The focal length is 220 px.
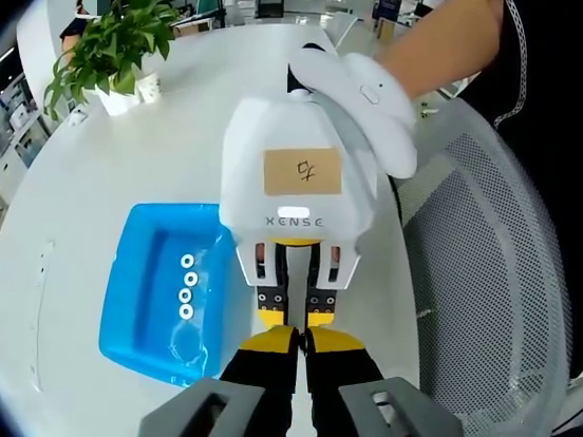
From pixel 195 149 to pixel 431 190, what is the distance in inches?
14.40

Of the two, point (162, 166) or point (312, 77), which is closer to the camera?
point (312, 77)

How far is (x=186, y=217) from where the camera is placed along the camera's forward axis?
217 millimetres

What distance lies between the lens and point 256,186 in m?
0.07

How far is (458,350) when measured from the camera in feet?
0.51

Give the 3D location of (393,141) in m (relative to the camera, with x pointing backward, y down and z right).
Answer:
(-0.064, -0.025, 0.033)

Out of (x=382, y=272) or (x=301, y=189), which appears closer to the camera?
(x=301, y=189)

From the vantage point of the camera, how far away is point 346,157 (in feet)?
0.23

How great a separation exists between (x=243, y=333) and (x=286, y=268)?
0.09 m

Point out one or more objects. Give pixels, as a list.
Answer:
- mesh chair (486, 279)

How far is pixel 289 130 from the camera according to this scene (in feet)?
0.23

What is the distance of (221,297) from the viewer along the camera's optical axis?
0.666 feet

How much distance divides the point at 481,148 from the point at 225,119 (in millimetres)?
409

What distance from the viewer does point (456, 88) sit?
1305mm

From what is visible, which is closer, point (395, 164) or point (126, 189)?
point (395, 164)

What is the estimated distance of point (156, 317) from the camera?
0.19 metres

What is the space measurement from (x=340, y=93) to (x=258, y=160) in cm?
3.5

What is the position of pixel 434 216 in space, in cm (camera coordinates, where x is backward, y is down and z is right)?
(-25.7, -0.4, 19.2)
